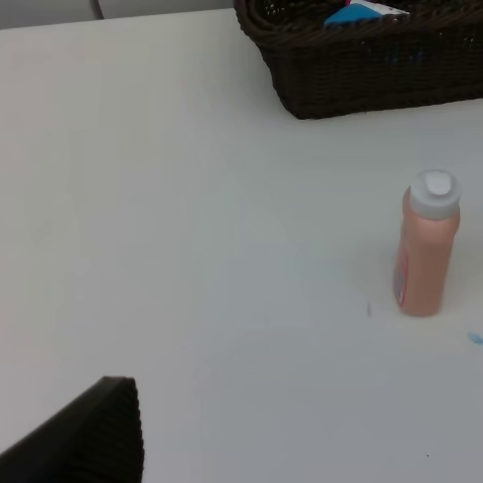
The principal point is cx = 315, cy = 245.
x, y, z in centimeters of the pink bottle relative to the camera (x right, y up, z forward)?
(6.7, 0.1, 35.7)
